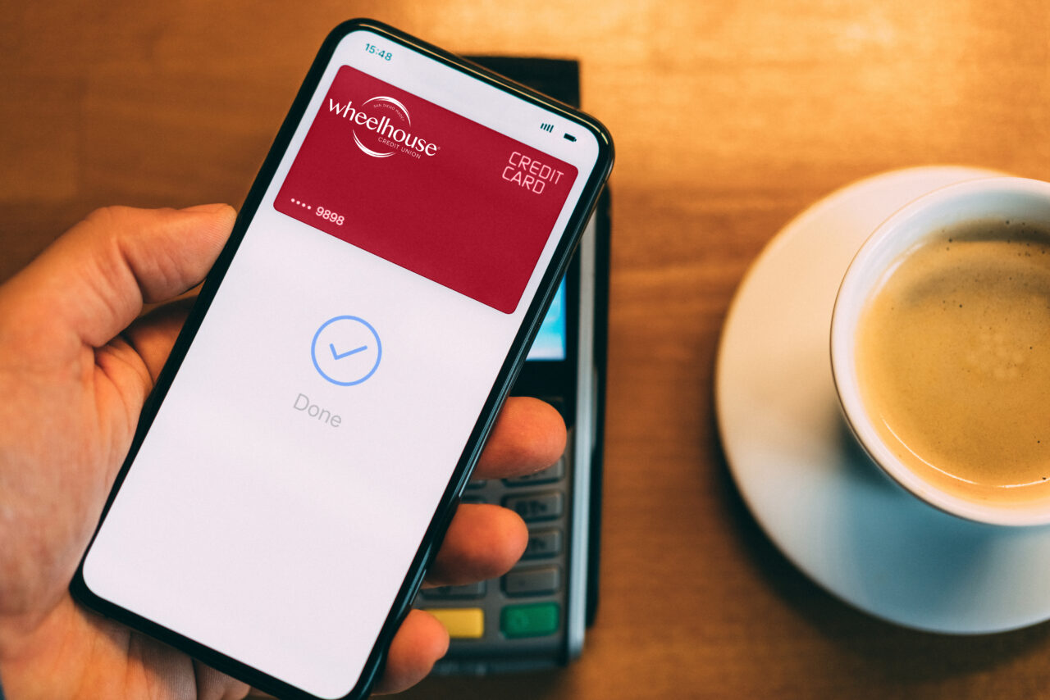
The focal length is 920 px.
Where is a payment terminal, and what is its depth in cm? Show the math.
Position in the image: (562, 489)
Endpoints: (520, 670), (574, 65)
Size in the image = sqrt((574 - 520)**2 + (670 - 65)**2) = 607 px
Real size ~ 17.5 cm
Depth = focal length * real size / size in the image = 920 * 17.5 / 607 = 26.5 cm
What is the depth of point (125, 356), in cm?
25.1
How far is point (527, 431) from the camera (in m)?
0.249
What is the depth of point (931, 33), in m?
0.283
